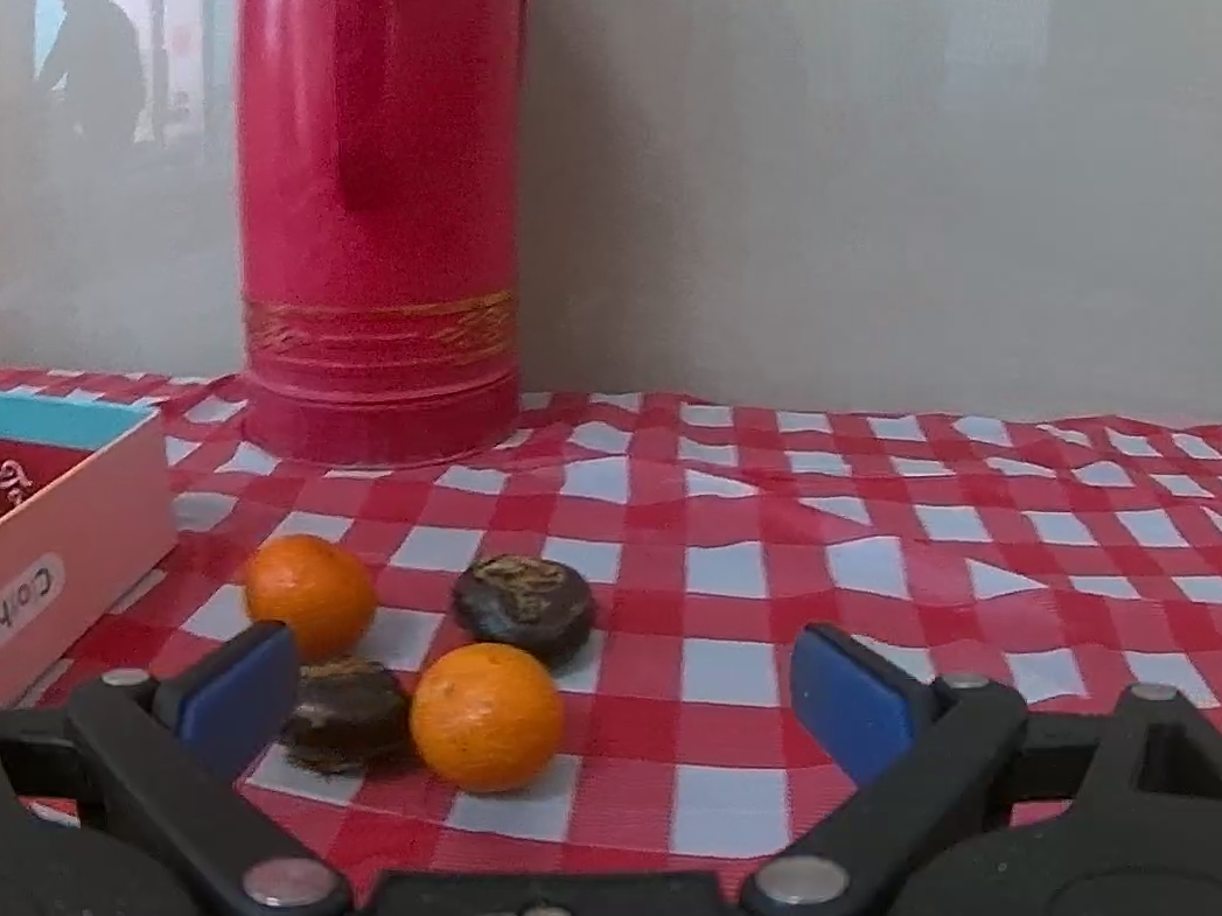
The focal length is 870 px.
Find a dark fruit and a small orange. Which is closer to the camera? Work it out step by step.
Dark fruit: at (522, 602), depth ~ 26.6 cm
Small orange: at (489, 713), depth ~ 20.5 cm
Depths: 20.5 < 26.6
Closer: small orange
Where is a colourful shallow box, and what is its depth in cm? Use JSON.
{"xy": [81, 539], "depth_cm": 26.5}
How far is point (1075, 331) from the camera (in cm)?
49.6
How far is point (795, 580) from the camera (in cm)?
31.9
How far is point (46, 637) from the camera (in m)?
0.246
